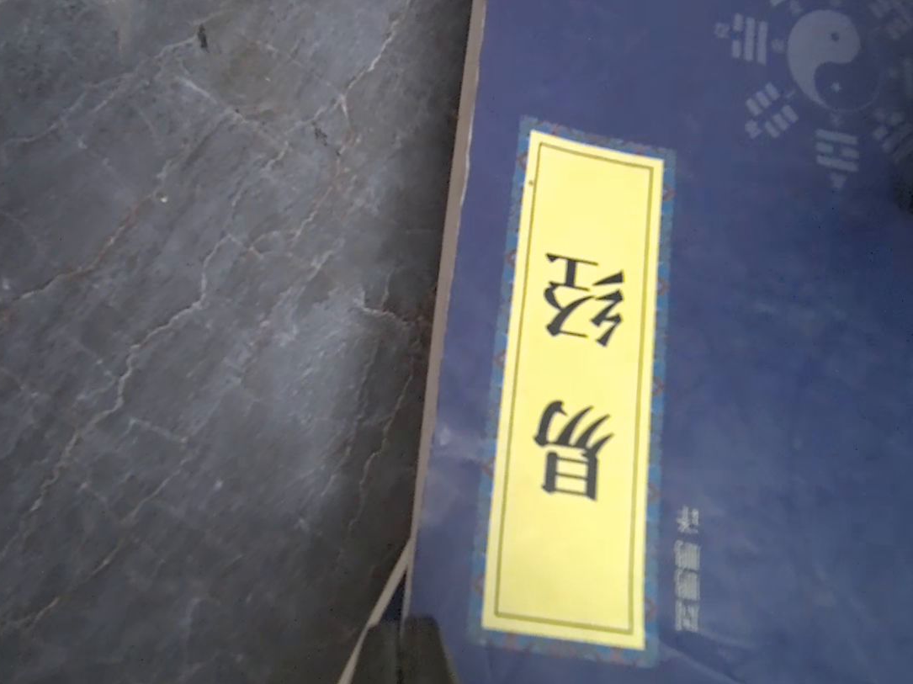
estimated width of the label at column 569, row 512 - 3 cm.
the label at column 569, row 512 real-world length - 9 cm.
